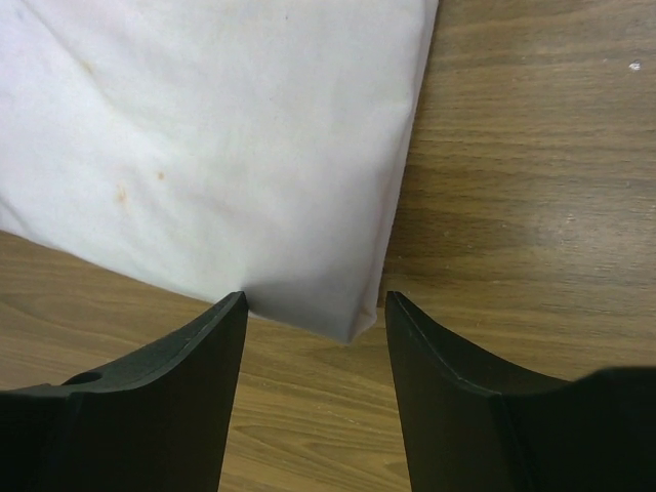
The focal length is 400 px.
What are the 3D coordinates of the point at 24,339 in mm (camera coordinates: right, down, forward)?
(-208, 62, 270)

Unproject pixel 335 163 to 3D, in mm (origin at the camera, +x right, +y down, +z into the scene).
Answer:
(2, -29, 139)

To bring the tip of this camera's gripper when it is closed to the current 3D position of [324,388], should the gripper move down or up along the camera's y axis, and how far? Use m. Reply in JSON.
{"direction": "down", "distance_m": 0.051}

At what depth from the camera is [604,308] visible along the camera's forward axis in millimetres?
142

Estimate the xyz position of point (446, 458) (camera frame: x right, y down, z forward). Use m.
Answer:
(0.021, 0.039, 0.073)

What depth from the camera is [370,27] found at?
122mm

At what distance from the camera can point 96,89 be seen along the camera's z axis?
0.156 m

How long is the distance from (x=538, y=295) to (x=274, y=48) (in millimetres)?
128

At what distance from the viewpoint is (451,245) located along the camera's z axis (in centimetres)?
15.1

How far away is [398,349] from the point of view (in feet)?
0.407

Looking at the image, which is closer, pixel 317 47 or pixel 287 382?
pixel 317 47

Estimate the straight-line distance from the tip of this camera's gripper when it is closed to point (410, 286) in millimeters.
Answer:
41

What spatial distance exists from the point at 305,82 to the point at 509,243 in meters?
0.091

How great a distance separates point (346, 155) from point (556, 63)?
6.9cm

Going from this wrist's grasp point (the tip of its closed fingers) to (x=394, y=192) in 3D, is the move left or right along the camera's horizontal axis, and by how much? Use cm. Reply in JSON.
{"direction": "right", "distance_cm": 2.8}

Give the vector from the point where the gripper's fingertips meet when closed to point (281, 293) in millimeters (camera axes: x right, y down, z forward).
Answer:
(-14, -1, 12)

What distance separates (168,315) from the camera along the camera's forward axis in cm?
21.5

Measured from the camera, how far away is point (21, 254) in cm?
23.3

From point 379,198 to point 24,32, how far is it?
15.0 centimetres

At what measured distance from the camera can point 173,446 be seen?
8.2cm

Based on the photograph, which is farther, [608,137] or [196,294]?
[196,294]

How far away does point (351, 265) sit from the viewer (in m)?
0.150

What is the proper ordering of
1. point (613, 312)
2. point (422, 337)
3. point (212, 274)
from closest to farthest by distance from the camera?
point (422, 337) < point (613, 312) < point (212, 274)

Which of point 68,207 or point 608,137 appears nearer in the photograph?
point 608,137

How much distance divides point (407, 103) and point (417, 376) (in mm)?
84

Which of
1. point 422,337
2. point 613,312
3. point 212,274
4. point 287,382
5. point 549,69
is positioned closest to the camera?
point 422,337

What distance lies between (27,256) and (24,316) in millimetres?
51
